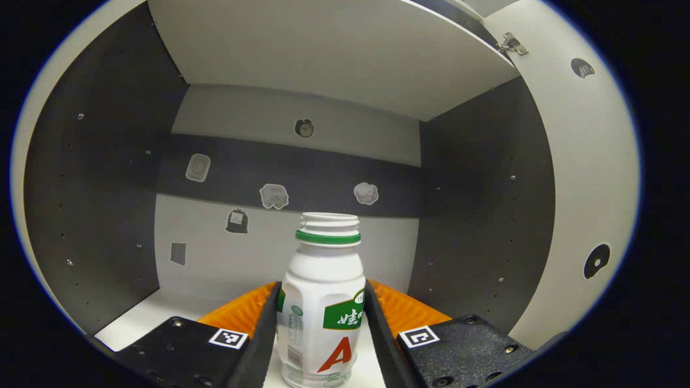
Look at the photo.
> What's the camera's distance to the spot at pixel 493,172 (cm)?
25.3cm
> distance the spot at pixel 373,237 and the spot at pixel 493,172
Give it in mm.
235mm
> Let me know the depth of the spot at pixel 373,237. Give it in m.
0.365m
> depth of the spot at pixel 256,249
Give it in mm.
298mm
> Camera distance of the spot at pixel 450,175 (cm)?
34.3cm
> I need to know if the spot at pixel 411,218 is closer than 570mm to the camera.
Yes
